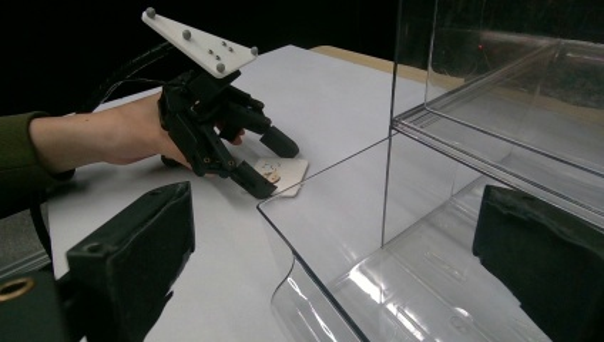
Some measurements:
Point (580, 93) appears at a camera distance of 105 millimetres.
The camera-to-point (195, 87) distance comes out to 268 millimetres.
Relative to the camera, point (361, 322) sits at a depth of 199 millimetres.
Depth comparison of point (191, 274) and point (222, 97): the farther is point (222, 97).
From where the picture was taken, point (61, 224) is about 308 millimetres away.
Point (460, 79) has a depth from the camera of 135 millimetres.
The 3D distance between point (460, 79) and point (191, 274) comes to 227 millimetres.
